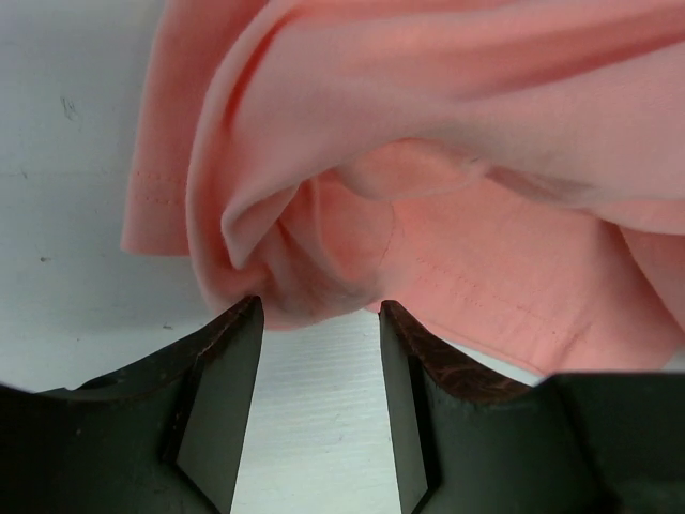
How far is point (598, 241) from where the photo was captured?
0.591 feet

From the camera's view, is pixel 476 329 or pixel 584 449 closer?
pixel 584 449

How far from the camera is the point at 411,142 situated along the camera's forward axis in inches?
3.80

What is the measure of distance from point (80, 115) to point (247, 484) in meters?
0.18

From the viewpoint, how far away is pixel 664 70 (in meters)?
0.08

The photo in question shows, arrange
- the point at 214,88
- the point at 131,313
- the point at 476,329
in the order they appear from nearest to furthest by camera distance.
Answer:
the point at 214,88 < the point at 131,313 < the point at 476,329

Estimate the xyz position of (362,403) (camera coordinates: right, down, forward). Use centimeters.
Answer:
(1.3, 6.7, 19.7)

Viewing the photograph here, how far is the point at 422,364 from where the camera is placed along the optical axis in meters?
0.09

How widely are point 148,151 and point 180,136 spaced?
10mm

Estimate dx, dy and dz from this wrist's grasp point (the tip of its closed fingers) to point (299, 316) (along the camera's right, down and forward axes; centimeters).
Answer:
(-0.8, 0.4, 1.0)

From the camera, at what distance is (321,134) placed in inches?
3.23

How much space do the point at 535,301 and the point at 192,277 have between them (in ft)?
0.48

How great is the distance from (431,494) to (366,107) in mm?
72

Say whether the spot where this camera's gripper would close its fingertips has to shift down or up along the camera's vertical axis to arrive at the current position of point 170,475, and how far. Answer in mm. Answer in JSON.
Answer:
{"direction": "down", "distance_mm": 21}

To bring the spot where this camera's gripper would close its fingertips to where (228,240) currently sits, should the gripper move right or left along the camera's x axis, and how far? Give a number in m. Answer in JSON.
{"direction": "left", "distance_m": 0.023}

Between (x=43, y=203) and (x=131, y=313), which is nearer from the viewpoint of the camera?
(x=43, y=203)

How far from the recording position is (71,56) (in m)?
0.12

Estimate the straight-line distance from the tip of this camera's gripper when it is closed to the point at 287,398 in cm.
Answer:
6.1

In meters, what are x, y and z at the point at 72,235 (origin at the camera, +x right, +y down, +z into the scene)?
(-0.088, -0.009, 0.139)

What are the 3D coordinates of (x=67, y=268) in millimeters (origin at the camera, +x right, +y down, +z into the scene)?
(-92, 2, 143)

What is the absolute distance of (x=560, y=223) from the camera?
17.3 centimetres

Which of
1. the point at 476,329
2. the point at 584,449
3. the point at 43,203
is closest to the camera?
the point at 584,449

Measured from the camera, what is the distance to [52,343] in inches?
6.07

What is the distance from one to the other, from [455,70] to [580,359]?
0.591 feet

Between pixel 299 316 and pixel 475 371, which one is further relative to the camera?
pixel 299 316

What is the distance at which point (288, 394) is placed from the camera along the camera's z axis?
0.611ft

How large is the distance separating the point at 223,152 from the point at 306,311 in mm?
71
